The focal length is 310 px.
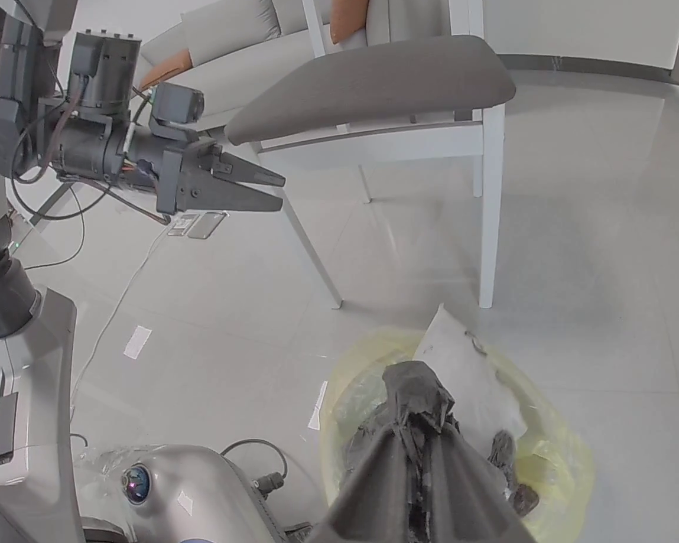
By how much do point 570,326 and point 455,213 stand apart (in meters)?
0.425

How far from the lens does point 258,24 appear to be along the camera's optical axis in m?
1.524

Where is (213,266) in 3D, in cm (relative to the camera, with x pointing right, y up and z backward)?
(-40.2, 1.4, -97.8)

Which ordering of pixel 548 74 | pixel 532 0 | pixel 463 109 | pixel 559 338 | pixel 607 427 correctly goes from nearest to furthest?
pixel 463 109 < pixel 607 427 < pixel 559 338 < pixel 532 0 < pixel 548 74

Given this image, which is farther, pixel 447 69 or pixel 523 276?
pixel 523 276

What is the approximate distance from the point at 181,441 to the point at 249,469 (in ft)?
0.658

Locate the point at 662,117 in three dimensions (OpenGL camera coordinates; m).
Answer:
(1.396, 0.716, -0.781)

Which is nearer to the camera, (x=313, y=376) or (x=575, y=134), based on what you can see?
(x=313, y=376)

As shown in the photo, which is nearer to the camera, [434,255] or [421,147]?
[421,147]

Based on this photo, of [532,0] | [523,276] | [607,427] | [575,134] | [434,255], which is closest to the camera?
[607,427]

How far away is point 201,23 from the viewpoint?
162.3 cm

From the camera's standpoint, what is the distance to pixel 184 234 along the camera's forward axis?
1174 millimetres

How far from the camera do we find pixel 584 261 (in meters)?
0.551

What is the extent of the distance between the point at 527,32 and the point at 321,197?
1.513m

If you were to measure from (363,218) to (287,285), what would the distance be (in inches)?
11.30

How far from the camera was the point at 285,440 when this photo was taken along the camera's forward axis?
55.3 centimetres

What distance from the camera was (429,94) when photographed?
0.945ft

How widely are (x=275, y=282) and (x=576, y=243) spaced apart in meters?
0.779

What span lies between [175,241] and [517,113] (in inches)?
58.52

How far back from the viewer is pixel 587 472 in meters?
0.200

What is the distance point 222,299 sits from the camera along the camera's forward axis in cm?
86.4

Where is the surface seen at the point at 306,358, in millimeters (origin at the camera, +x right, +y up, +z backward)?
(-73, -185, -655)

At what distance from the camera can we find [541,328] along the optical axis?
19.97 inches
